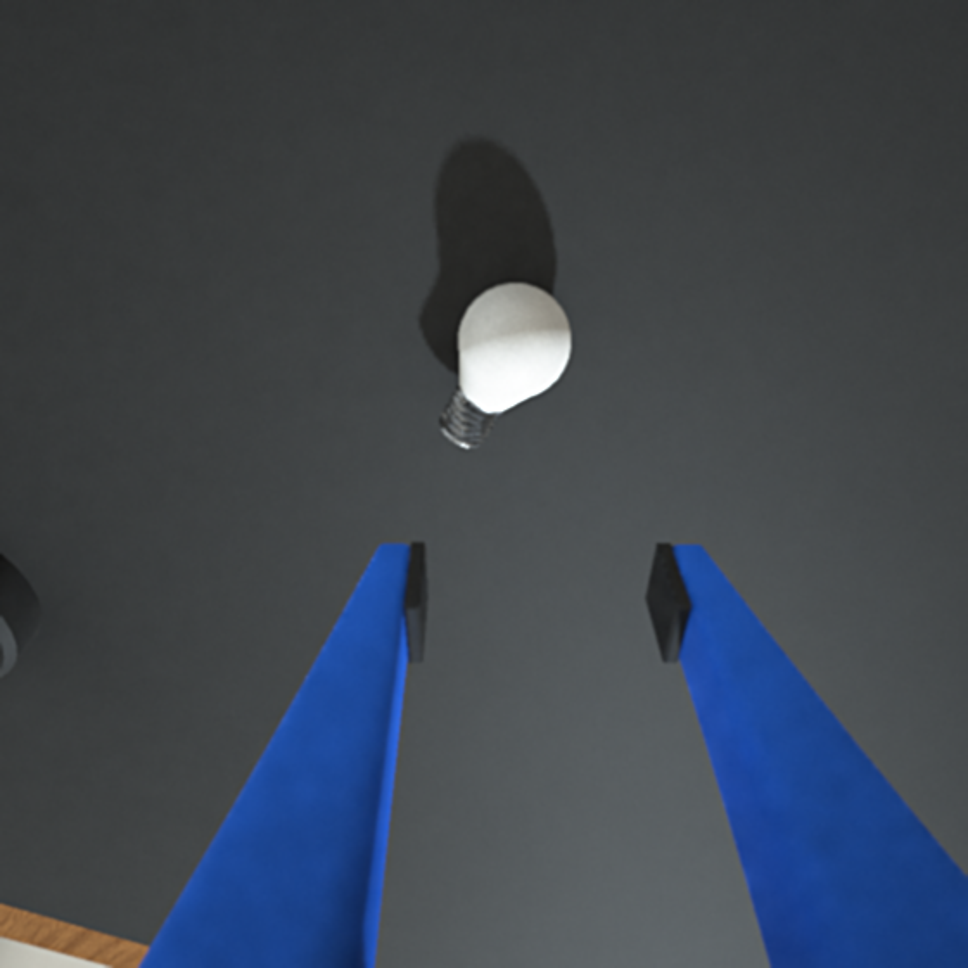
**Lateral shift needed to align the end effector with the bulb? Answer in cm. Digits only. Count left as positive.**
0.4

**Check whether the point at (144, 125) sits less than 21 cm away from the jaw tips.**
Yes

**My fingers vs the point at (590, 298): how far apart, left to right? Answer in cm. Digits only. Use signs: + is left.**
-1.9

